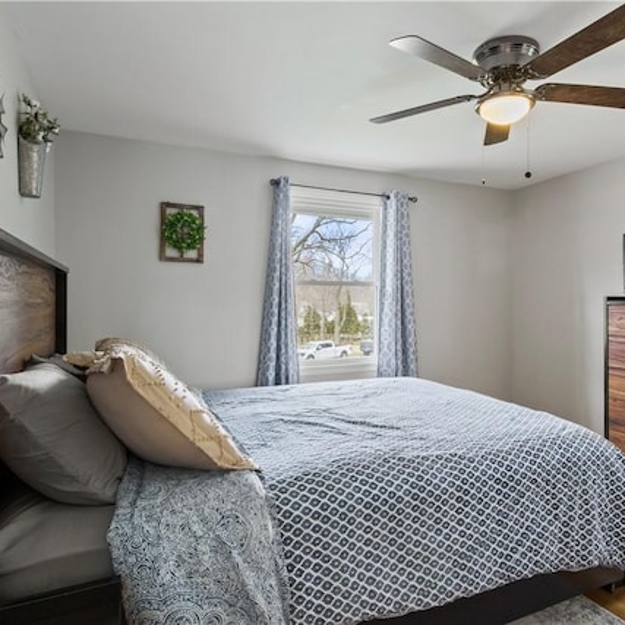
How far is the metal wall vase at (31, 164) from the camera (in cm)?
207.8
